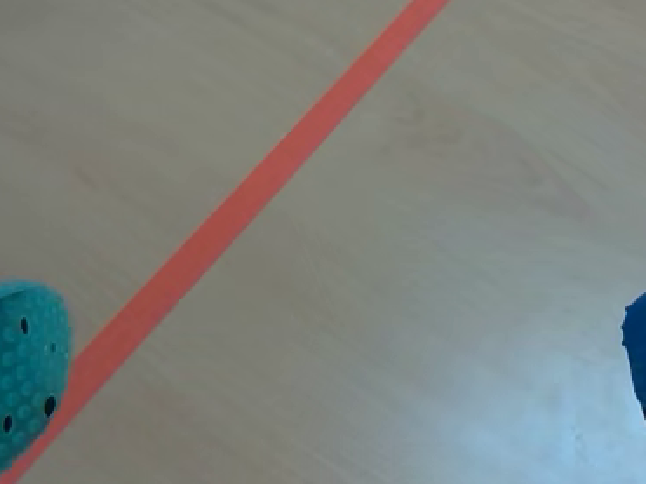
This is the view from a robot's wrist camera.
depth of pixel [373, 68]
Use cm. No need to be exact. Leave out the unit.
45
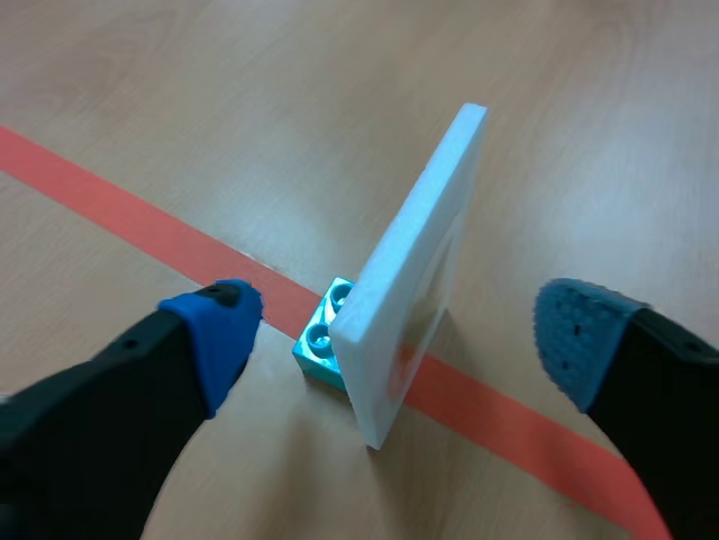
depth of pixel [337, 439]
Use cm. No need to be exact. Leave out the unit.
14
